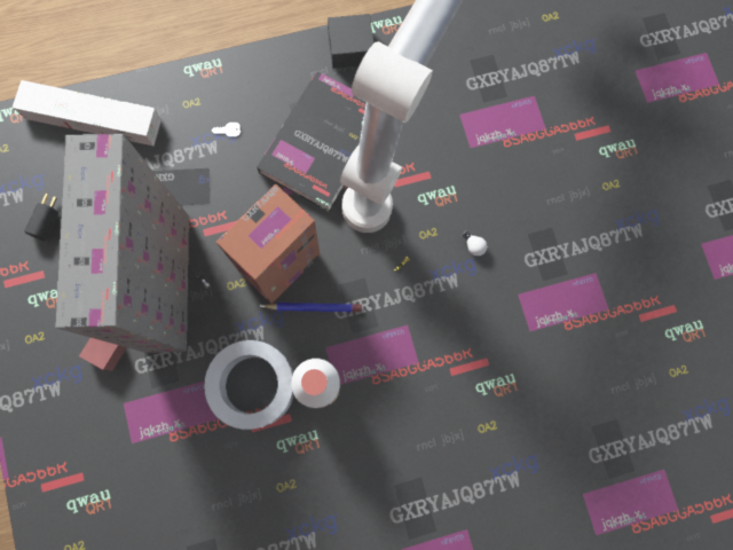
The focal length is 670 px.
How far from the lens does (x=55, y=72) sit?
1.804 meters

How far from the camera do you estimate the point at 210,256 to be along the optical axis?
0.951m

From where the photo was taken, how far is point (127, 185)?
2.245 feet

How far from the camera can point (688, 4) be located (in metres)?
1.053

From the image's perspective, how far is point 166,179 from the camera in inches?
38.17

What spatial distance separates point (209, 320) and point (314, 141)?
0.292 m

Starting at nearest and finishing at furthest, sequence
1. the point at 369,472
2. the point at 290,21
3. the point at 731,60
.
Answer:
the point at 369,472
the point at 731,60
the point at 290,21

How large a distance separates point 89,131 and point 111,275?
1.373 ft

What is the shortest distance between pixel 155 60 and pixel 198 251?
1.080 meters

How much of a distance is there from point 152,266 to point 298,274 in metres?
0.225

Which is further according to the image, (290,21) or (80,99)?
(290,21)

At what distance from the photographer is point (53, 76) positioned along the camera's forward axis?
1802mm

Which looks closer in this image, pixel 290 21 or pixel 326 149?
pixel 326 149

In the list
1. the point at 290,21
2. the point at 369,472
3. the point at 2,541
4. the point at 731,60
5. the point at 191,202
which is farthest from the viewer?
the point at 290,21

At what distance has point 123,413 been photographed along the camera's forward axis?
906 mm

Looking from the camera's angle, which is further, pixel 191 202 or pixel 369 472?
pixel 191 202

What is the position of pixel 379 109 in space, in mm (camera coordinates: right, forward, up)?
(13, 646, 159)

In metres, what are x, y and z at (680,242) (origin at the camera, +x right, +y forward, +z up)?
(0.456, 0.978, 0.047)

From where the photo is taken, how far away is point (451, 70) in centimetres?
101.8

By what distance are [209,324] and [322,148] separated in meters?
0.295

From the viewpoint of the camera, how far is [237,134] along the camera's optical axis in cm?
98.4

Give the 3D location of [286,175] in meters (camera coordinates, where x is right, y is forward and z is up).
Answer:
(-0.112, 0.949, 0.140)

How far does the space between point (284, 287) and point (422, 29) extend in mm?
416
